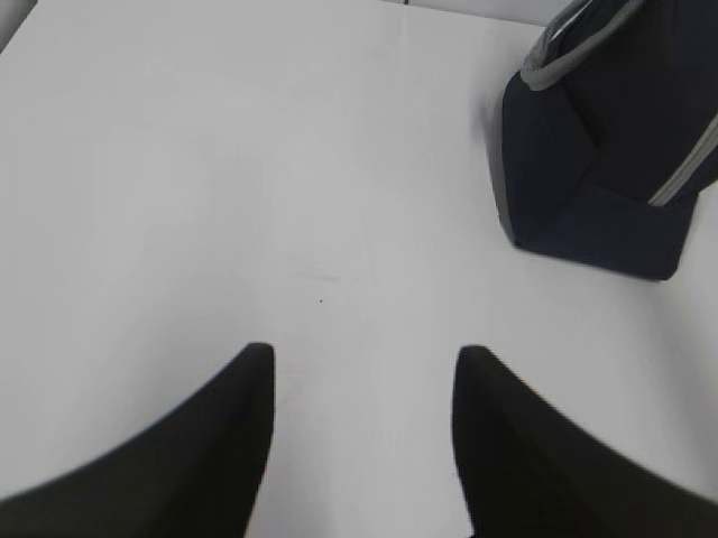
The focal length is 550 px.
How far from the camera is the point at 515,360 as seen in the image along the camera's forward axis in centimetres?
39.6

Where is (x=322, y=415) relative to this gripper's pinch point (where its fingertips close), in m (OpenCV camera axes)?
(-0.026, 0.074, 0.234)

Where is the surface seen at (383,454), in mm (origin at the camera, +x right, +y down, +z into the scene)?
(15, 127, 345)

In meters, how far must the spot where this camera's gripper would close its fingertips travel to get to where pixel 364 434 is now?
0.245

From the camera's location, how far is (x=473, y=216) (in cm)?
47.5

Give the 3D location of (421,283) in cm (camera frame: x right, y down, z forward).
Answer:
(4.8, 2.5, 42.7)

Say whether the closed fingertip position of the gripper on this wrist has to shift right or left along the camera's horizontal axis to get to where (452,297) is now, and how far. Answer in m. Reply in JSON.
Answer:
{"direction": "right", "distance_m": 0.069}

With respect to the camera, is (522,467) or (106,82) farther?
(106,82)

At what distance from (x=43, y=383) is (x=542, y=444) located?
0.351 m

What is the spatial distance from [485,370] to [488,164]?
0.437 metres

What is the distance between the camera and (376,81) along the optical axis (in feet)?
1.878

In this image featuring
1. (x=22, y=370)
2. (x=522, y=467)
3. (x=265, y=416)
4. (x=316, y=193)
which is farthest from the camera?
(x=316, y=193)

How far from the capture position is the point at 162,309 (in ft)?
1.265

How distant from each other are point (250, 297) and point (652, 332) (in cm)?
30.5

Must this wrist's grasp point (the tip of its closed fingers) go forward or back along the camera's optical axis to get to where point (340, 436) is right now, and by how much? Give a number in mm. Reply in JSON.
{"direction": "forward", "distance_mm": 227}

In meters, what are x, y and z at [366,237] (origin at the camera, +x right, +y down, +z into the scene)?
(0.006, -0.011, 0.447)

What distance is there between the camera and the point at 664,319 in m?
0.433

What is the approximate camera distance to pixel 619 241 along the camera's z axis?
17.49 inches

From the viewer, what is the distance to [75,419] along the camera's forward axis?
335mm

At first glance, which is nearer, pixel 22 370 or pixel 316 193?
pixel 22 370

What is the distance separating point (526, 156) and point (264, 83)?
10.34 inches

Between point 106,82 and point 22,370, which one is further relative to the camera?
point 106,82

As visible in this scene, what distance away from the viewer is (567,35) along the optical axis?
17.19 inches

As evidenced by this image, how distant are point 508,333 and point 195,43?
16.72 inches

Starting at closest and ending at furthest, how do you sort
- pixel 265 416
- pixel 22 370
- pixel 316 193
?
1. pixel 265 416
2. pixel 22 370
3. pixel 316 193

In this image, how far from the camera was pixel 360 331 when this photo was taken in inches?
15.55

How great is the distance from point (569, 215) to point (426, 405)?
18.6 cm
